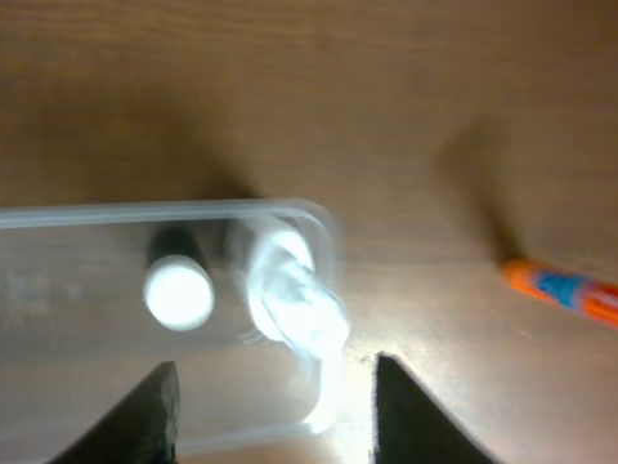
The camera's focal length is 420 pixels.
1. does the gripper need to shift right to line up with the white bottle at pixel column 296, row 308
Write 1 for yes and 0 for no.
1
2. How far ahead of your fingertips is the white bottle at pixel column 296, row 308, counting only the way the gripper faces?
Around 0.082 metres.
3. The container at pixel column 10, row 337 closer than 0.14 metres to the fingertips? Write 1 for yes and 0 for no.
0
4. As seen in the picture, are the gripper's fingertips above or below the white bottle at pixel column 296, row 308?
Below.
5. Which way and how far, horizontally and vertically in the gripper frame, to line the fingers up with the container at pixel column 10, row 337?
Left 0.178 metres, down 0.120 metres.
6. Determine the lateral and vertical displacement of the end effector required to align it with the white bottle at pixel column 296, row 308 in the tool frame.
Right 0.016 metres, down 0.037 metres.
